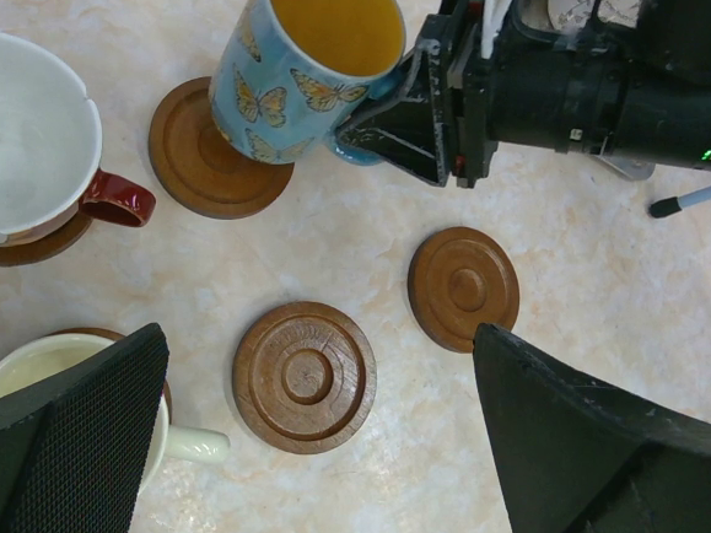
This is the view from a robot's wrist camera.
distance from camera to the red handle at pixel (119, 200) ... 0.28 m
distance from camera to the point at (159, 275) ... 0.36 m
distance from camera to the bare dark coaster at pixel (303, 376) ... 0.39 m
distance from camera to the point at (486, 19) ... 0.24 m
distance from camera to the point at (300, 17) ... 0.33 m
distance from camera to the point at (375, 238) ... 0.44 m
